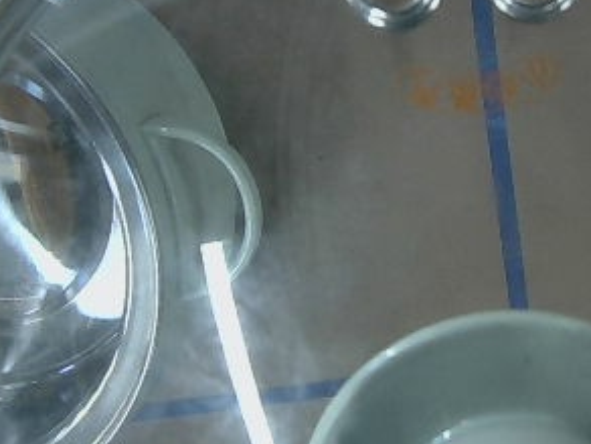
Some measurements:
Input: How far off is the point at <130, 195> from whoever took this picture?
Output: 385 mm from the camera.
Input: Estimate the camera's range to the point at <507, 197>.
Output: The depth is 466 mm.
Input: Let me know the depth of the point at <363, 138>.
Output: The point at <363, 138> sits about 433 mm away.
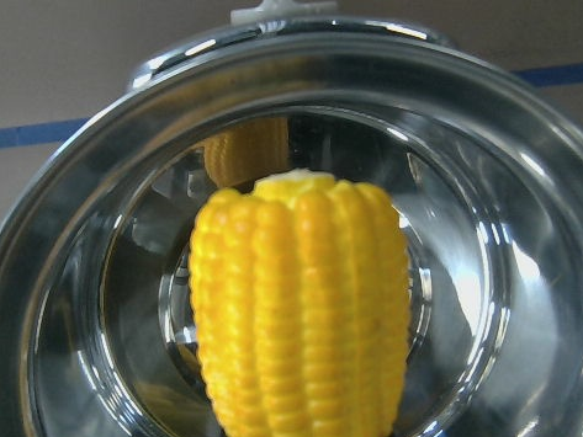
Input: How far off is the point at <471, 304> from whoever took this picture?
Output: 279 mm from the camera.
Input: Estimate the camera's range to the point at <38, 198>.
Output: The depth is 163 mm.
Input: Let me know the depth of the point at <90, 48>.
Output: The point at <90, 48> sits about 282 mm away.
